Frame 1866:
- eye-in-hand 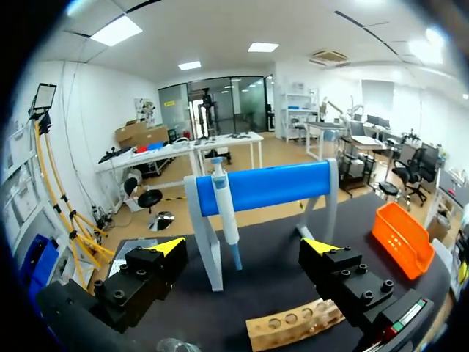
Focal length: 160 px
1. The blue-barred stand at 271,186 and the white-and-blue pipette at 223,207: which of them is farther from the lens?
The blue-barred stand
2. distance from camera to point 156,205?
Roughly 2.00 m
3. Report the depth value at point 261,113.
Roughly 5.44 m
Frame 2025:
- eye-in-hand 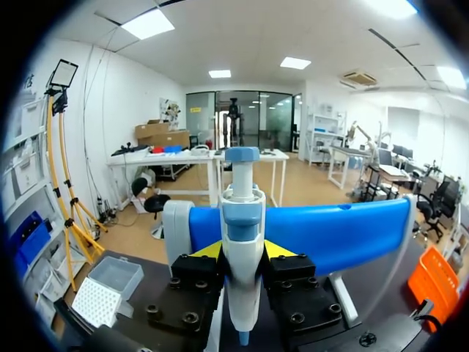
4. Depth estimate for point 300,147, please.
Roughly 4.54 m
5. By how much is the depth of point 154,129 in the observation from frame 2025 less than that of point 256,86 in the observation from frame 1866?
2.30 m
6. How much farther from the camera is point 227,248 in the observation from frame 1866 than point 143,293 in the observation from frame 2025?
0.20 m
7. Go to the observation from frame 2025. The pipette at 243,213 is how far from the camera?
Roughly 0.08 m
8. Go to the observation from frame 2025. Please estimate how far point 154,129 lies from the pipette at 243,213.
Roughly 3.29 m
